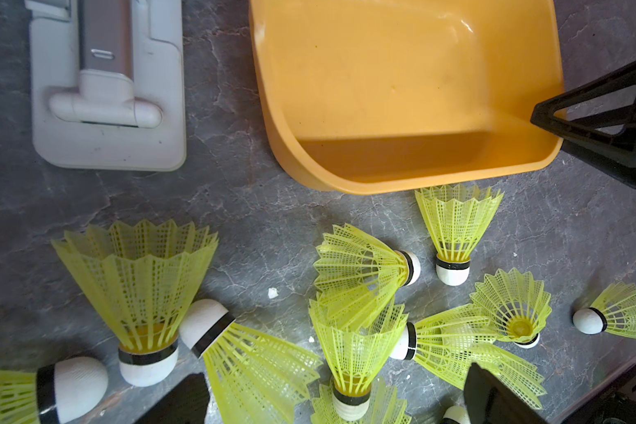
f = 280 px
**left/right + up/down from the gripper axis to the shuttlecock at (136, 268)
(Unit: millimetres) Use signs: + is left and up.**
(83, 22)

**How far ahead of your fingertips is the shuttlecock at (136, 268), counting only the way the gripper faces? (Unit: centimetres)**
3.3

